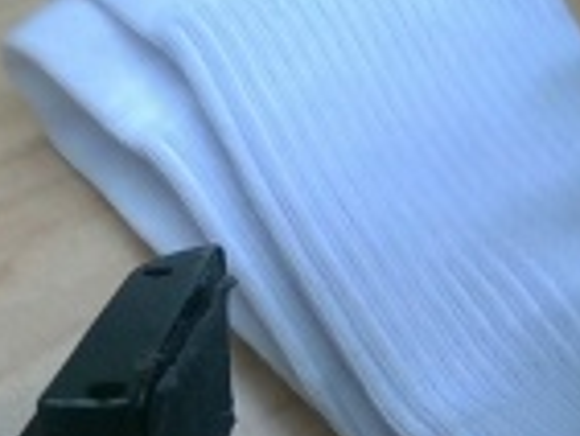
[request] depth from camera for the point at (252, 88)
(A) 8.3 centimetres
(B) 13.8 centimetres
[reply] (B)
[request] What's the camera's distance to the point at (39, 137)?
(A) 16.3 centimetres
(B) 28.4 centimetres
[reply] (A)
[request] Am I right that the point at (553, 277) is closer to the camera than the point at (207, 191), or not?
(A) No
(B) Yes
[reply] (B)
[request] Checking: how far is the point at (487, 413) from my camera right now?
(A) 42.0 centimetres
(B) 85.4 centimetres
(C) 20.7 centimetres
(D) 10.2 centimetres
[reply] (D)
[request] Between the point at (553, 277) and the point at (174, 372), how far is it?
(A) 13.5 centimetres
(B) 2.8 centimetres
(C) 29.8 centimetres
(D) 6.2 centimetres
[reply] (D)
